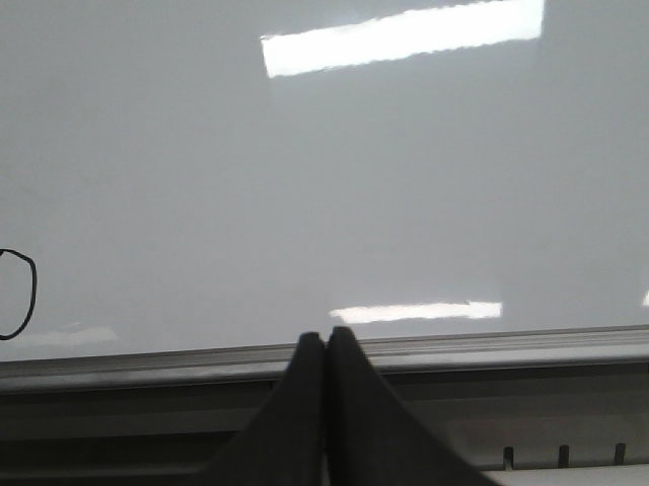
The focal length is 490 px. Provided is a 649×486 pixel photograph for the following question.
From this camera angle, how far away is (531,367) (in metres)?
0.301

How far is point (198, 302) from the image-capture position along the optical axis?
33.2 cm

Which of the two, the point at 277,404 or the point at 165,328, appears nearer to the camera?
the point at 277,404

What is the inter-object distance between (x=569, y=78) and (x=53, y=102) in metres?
0.353

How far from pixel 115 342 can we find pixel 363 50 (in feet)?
0.843

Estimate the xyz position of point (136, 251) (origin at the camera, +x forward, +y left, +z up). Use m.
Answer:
(0.345, 0.133, -0.013)

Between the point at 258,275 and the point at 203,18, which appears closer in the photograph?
the point at 258,275

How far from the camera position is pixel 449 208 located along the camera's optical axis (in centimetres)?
31.7

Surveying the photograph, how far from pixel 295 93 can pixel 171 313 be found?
17.0cm

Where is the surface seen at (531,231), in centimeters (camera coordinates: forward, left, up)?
(30.9, -12.6, 0.1)

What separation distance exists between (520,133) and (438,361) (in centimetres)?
15.2

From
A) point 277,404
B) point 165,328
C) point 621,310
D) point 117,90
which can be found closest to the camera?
point 277,404

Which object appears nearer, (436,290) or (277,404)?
(277,404)

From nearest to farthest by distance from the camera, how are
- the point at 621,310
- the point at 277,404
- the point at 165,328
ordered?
1. the point at 277,404
2. the point at 621,310
3. the point at 165,328

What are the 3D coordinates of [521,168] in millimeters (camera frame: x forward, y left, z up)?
(313, -121, 40)

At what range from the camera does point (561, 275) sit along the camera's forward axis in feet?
1.001

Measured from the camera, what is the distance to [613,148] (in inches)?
12.13

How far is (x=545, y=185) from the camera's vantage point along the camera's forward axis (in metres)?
0.311

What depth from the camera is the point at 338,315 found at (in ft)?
1.045

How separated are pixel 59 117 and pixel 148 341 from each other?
175mm

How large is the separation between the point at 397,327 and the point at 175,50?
0.244 m

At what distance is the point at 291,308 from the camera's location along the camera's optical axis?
32.3 cm

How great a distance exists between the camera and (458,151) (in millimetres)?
319
